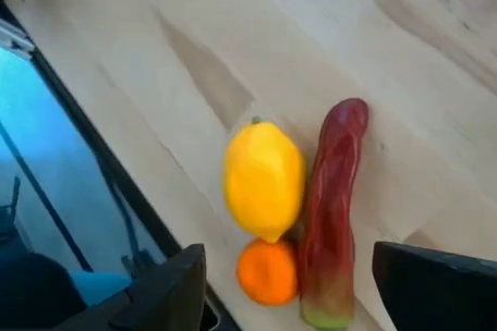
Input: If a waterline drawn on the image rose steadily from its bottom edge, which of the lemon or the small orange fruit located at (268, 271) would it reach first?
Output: the small orange fruit
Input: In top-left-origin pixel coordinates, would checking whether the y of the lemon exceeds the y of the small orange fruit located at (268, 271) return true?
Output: no
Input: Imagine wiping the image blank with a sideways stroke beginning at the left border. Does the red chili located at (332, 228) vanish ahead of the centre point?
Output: no
